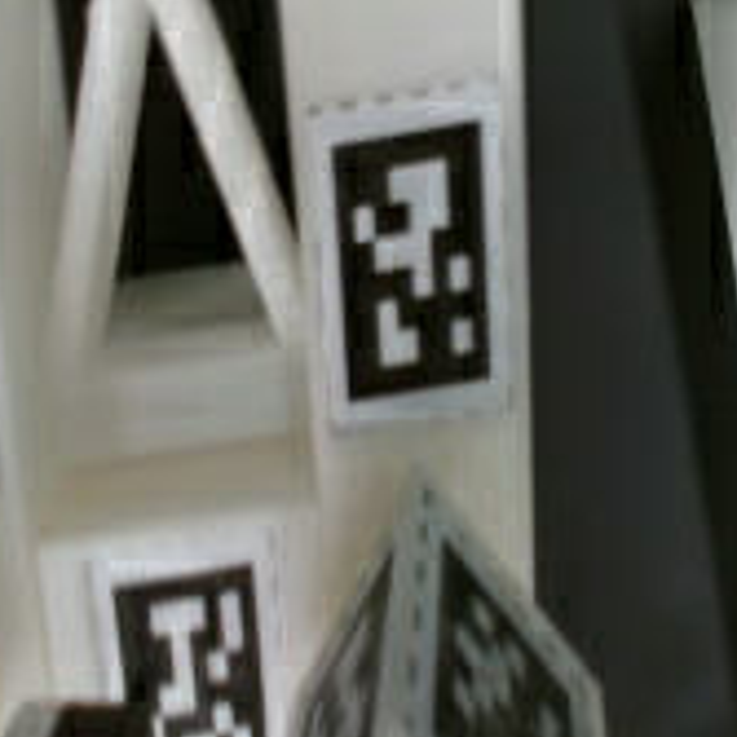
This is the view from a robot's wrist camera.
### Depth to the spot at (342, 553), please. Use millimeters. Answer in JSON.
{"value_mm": 106}

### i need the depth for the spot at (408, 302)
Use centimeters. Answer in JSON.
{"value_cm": 10.0}

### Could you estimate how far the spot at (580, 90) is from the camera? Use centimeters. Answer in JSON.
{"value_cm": 18.9}

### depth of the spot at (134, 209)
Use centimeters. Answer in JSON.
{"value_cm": 19.2}

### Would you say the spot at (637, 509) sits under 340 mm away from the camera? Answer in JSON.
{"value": true}

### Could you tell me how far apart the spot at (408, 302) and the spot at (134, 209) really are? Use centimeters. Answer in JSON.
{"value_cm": 11.6}

